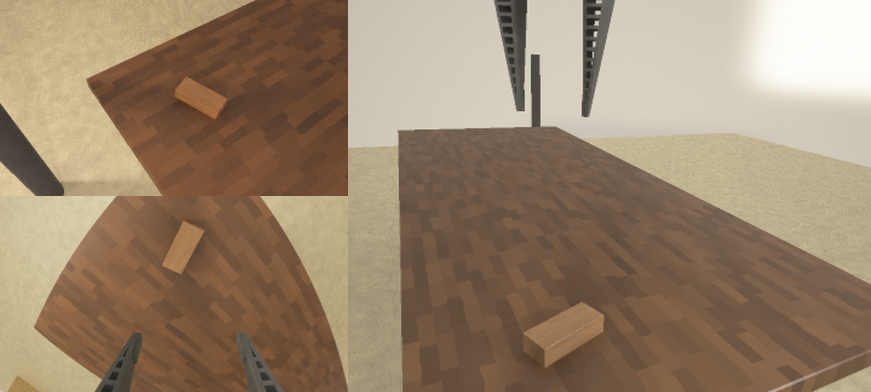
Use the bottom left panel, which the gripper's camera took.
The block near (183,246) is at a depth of 36 centimetres.
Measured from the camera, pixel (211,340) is 50 centimetres away.
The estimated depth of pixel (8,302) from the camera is 137 centimetres.
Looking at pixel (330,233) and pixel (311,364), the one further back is pixel (330,233).
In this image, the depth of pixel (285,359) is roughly 52 centimetres.
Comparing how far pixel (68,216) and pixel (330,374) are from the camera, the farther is pixel (68,216).
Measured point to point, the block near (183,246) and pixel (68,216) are 100 centimetres apart.
